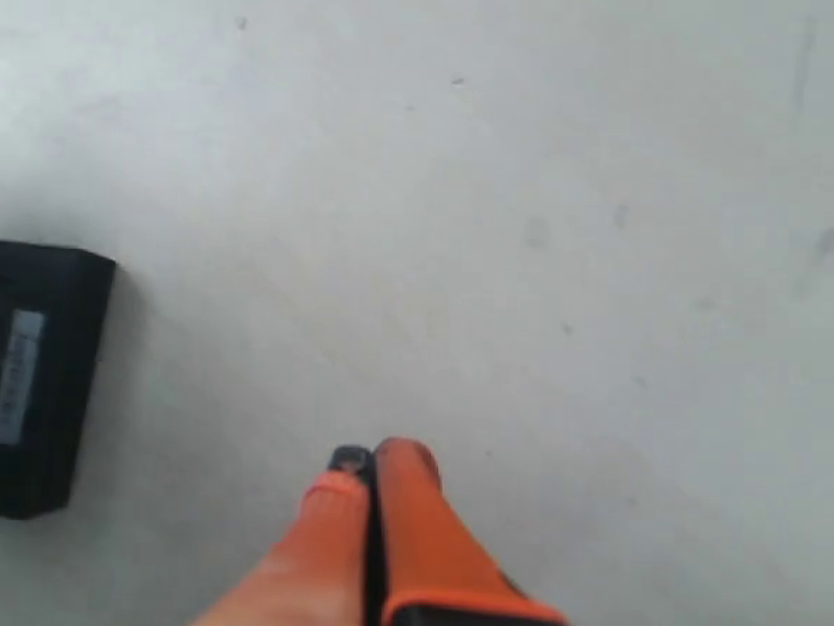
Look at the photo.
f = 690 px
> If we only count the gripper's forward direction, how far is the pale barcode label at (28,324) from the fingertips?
87 mm
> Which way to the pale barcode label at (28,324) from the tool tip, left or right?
left
